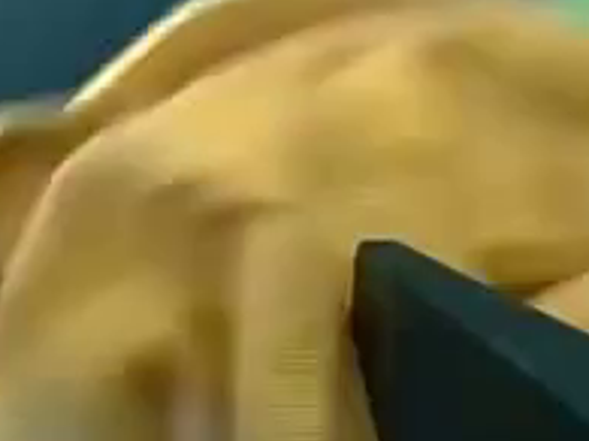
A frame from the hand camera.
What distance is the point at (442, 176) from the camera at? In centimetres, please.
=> 14.5 centimetres
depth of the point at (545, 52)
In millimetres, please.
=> 154 millimetres
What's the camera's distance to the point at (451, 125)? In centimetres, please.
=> 14.8 centimetres
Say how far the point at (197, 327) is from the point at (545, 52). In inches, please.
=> 2.6 inches
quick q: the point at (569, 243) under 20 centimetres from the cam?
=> yes
